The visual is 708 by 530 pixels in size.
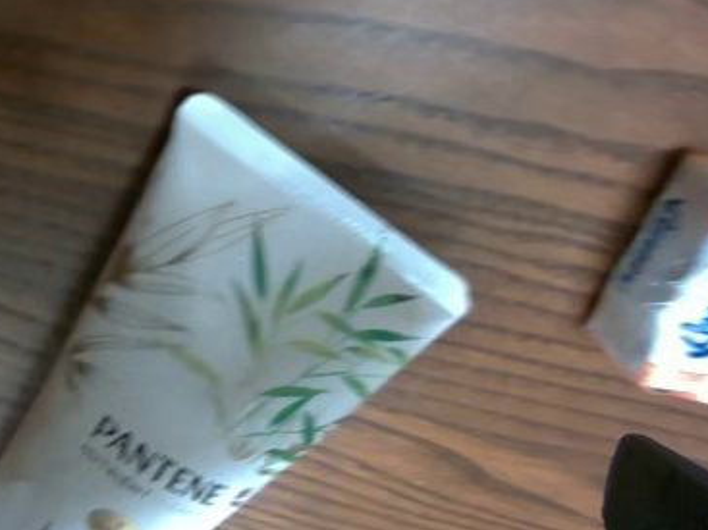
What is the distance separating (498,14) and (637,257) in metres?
0.068

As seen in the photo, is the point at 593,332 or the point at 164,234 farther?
the point at 593,332

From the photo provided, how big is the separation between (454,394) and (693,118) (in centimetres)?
9.0

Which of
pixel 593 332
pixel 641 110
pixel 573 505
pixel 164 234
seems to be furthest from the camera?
pixel 573 505

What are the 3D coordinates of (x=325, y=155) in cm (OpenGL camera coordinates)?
(-0.7, 2.5, -14.4)

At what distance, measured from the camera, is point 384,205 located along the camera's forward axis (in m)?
0.152

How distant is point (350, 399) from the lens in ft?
0.465

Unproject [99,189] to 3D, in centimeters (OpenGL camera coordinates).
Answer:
(-5.8, 1.7, -13.6)

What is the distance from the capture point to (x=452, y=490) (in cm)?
19.6

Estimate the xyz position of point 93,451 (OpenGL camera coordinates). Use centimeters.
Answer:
(-5.5, -4.0, -12.7)

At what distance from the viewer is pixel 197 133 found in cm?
12.6

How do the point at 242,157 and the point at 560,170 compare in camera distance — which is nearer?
the point at 242,157

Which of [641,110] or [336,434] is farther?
[336,434]

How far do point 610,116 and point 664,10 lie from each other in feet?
0.080

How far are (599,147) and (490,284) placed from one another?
4.1 centimetres

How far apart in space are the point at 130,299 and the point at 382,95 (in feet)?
0.232

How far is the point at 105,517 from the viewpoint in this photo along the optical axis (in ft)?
0.417

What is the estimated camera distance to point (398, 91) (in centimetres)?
14.1

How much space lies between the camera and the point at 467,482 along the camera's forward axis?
0.644ft

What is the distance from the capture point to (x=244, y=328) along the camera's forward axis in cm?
13.1

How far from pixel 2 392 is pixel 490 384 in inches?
5.18

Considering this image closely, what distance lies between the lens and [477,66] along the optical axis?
0.466 feet

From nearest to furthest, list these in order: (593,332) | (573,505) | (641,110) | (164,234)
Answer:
(164,234)
(641,110)
(593,332)
(573,505)
